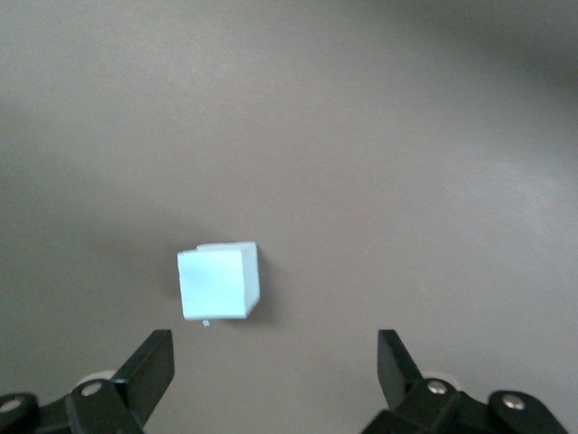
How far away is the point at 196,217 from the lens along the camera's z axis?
0.380 m

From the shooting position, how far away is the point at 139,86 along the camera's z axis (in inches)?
14.84

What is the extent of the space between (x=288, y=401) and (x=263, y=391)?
3.0 cm

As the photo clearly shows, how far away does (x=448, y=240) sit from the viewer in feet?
1.180

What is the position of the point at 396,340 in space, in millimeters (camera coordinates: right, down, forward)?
(42, 48, 138)

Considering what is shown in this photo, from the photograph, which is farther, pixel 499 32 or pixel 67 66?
pixel 67 66

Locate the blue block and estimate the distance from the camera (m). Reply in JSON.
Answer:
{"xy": [219, 281], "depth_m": 0.316}

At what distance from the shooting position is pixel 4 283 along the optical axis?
1.316ft

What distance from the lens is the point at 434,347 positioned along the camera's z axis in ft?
1.204

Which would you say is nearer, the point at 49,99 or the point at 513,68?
the point at 513,68

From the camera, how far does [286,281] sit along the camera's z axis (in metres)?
0.376

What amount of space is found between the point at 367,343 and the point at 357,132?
22.3 cm

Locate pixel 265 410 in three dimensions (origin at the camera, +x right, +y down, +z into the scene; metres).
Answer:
(-0.029, 0.213, 0.386)

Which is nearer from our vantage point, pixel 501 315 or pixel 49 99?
pixel 501 315

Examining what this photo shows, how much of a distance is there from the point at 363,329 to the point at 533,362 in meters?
0.177

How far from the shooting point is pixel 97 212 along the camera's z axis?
0.388 metres

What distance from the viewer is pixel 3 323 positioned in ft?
1.324

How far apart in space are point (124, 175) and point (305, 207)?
20.3 centimetres
